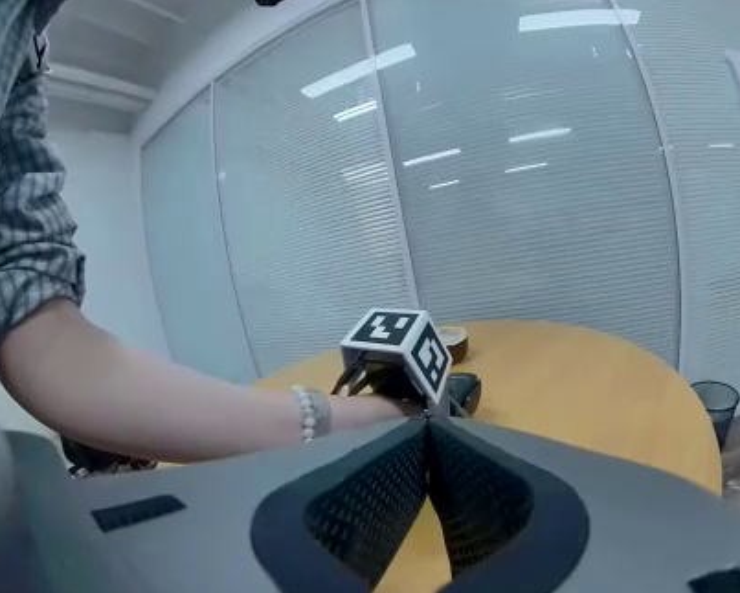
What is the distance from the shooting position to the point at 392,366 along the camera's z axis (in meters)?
0.235

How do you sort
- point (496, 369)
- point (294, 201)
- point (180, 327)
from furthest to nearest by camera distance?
point (180, 327) > point (294, 201) > point (496, 369)

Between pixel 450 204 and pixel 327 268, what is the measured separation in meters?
0.610

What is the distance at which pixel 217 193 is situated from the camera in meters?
1.514

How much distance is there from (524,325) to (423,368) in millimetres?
624

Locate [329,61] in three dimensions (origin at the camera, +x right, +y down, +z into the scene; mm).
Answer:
(-239, -1078, 1069)

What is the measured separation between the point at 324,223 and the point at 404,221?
379mm

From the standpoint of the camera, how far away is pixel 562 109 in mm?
710

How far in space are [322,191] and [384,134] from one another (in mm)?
368

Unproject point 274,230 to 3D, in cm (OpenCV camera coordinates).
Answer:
(-47.9, -32.1, 136.3)

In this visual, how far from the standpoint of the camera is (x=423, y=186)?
1005 mm

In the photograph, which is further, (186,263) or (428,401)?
(186,263)

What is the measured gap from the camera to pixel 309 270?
1.313 meters

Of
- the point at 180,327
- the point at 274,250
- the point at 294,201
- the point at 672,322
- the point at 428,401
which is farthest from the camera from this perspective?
the point at 180,327

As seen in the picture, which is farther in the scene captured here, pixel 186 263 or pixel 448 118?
pixel 186 263

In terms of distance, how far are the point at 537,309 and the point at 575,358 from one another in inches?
20.00

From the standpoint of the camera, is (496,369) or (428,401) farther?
(496,369)

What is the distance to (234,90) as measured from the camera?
1.352 meters

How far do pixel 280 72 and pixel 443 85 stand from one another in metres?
0.880

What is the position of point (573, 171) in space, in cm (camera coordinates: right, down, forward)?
(69.5, -44.5, 74.4)

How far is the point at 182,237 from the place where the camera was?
1749mm

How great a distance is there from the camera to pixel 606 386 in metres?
0.329

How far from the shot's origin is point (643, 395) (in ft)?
0.880
